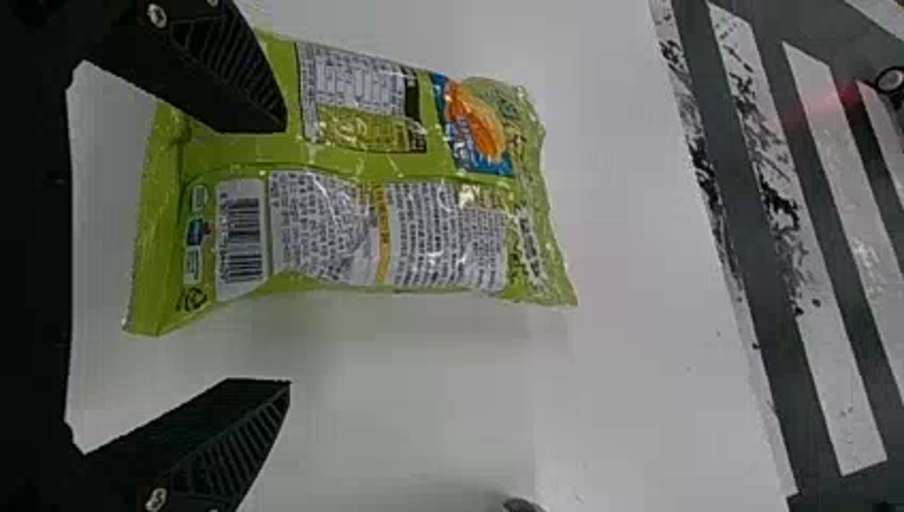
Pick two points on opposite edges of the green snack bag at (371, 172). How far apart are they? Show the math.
Real span ≈ 22.3 cm
Edge pixels: (144, 189), (540, 160)
Span in pixels = √((540 − 144)² + (189 − 160)²) = 397 px
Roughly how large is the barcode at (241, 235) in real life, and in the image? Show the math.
Real span ≈ 3.6 cm
Edge pixels: (241, 199), (241, 282)
Span in pixels = 282 − 199 = 83 px
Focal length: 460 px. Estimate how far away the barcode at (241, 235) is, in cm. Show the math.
Distance = focal length × real span / span in pixels = 460 × 3.6 / 83 = 20.0 cm
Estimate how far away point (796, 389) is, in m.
1.779
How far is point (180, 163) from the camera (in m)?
0.208
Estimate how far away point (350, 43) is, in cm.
31.0
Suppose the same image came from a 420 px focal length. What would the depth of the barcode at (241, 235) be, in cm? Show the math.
Distance = focal length × real span / span in pixels = 420 × 3.6 / 83 = 18.2 cm
